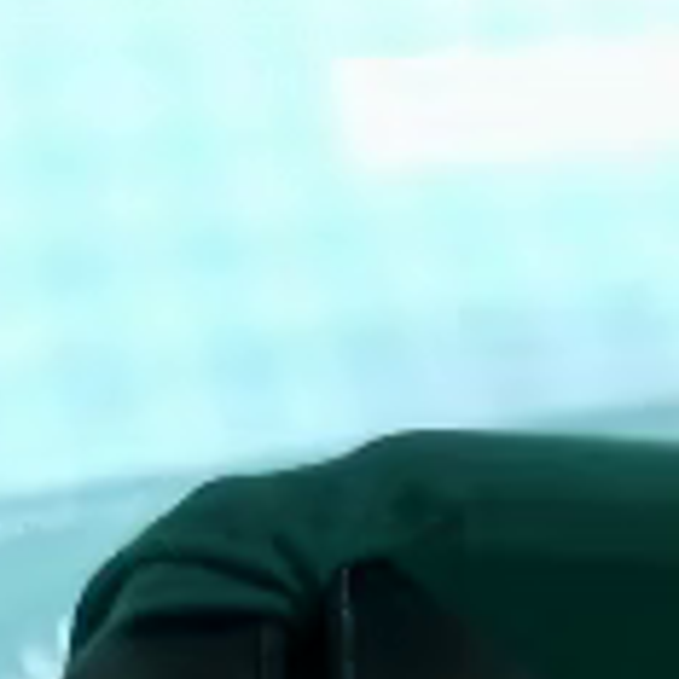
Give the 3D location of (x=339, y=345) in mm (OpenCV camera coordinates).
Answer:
(0, 3, 764)

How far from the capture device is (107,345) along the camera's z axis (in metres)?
0.741

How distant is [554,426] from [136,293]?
0.783 ft

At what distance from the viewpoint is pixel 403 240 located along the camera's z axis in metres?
0.805

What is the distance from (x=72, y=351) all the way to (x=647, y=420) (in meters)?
0.314

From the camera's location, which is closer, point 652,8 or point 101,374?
point 101,374

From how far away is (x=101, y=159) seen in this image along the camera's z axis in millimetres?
801

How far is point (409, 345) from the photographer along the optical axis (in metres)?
0.771

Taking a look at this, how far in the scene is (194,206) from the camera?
2.608ft

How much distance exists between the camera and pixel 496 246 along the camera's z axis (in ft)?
2.668

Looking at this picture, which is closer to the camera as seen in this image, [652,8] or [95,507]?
[95,507]

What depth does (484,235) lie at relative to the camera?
32.15 inches

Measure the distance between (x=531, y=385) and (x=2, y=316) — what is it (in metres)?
0.288

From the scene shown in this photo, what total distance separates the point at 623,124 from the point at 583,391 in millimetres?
196

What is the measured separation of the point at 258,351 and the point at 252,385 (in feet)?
0.073

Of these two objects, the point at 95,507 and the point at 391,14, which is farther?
the point at 391,14

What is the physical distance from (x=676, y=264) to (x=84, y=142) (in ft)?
1.159

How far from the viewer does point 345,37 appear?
875mm

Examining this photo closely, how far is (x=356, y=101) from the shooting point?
851 millimetres

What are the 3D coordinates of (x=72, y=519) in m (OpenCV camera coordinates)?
(-0.132, 0.089, 0.687)

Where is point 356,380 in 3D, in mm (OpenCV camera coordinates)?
(9, 22, 755)
